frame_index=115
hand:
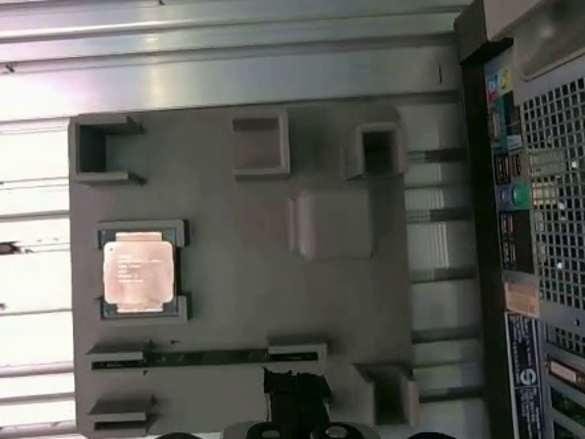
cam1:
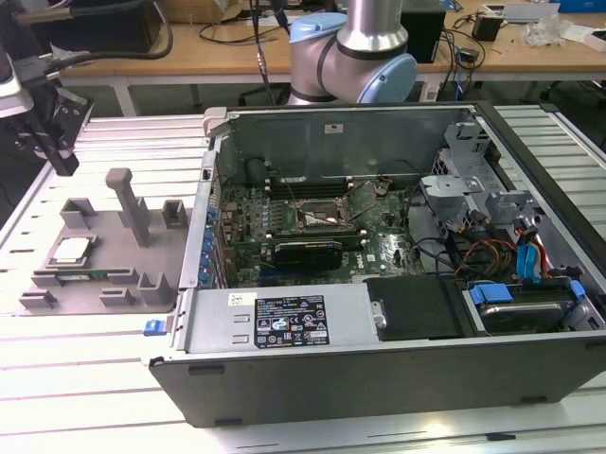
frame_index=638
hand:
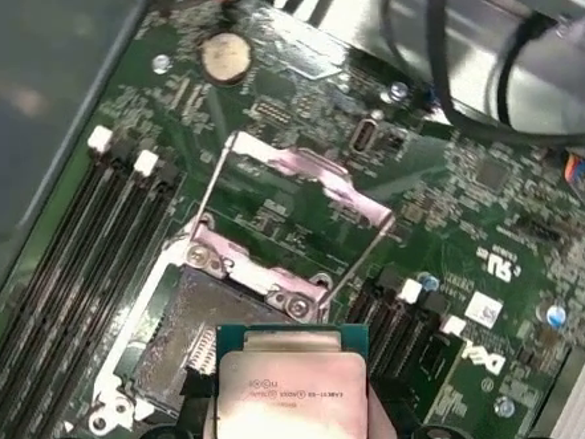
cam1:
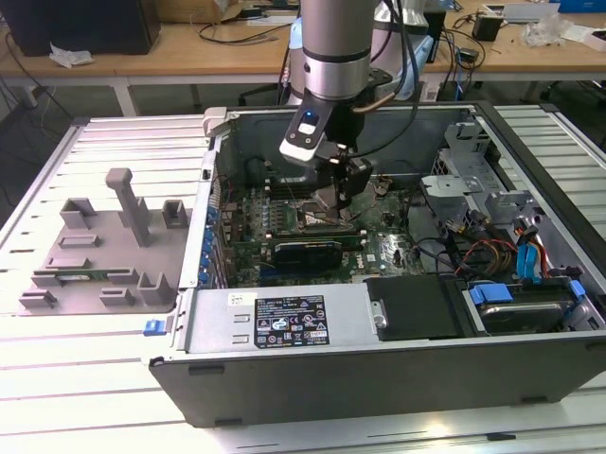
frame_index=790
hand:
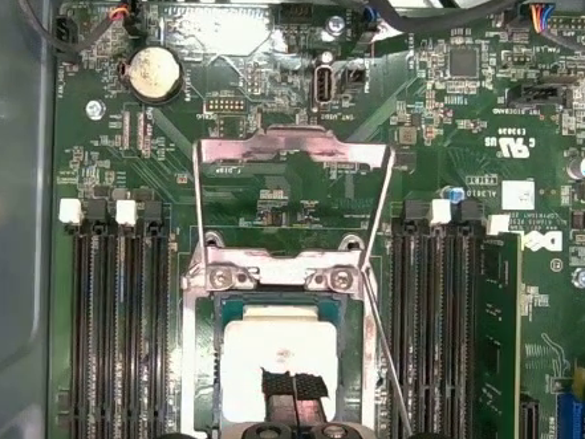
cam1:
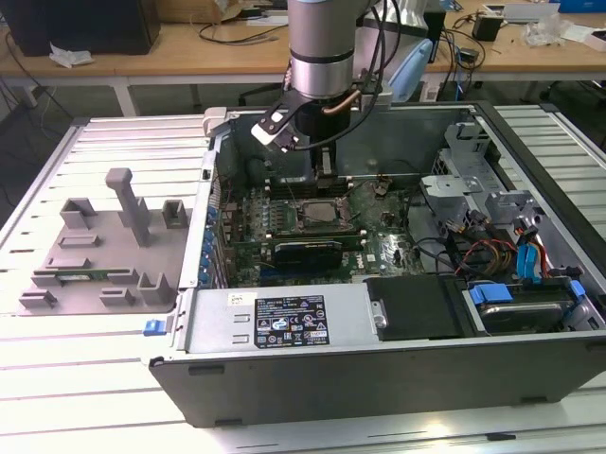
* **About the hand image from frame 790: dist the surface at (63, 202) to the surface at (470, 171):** 157 millimetres
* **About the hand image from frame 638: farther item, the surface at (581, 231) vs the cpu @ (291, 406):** the surface at (581, 231)
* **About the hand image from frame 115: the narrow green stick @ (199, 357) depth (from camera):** 334 millimetres
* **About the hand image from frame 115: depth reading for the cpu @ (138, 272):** 320 millimetres
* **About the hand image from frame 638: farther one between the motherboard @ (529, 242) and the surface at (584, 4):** the motherboard @ (529, 242)
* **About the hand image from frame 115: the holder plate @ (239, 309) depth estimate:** 341 millimetres
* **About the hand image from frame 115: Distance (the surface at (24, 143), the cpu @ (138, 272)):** 117 millimetres
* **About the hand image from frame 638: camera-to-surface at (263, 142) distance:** 221 millimetres
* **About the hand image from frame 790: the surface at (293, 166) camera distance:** 209 millimetres
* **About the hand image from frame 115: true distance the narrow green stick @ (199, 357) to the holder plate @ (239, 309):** 39 millimetres
